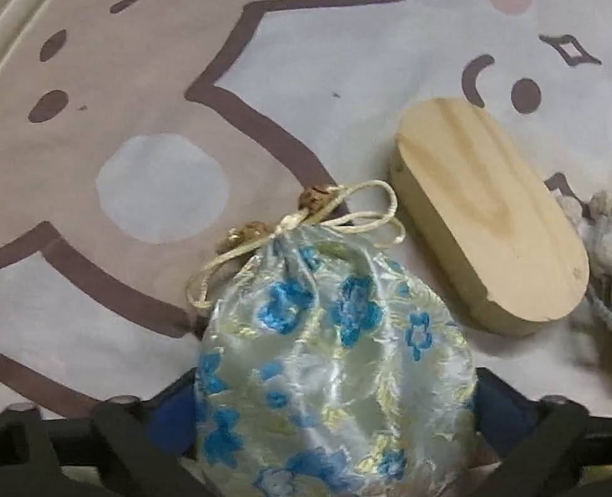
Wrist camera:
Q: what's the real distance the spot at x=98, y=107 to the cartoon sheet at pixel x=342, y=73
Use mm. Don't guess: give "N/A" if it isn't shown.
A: 118 mm
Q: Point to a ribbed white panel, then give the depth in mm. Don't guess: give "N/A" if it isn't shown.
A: N/A
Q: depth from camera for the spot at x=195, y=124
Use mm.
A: Around 197 mm.
